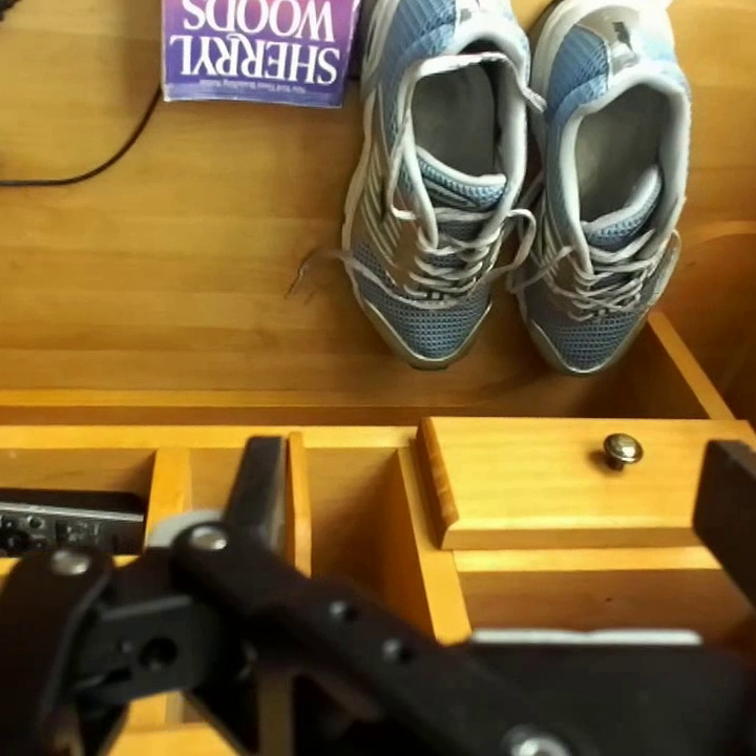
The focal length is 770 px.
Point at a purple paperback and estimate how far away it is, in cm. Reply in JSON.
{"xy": [259, 50], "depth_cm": 42.3}
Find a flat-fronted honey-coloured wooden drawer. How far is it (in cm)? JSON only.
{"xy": [530, 491], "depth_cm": 41.1}
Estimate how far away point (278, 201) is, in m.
0.53
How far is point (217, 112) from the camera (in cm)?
48.1
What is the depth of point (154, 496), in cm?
41.0
